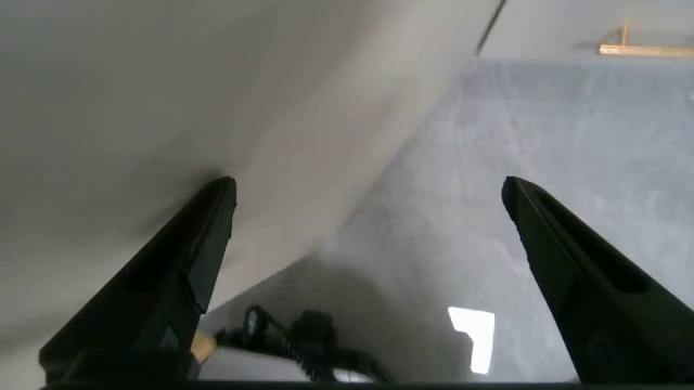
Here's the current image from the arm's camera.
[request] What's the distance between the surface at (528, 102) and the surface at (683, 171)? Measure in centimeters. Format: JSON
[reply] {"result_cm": 29.5}
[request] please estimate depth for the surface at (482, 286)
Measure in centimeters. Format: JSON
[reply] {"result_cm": 68.7}
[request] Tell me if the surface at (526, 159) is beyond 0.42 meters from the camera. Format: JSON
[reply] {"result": true}
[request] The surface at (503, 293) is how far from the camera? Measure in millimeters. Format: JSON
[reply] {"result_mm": 679}
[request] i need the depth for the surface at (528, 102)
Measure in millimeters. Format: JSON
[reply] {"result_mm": 681}
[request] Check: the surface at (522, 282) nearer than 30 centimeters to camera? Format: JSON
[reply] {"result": false}
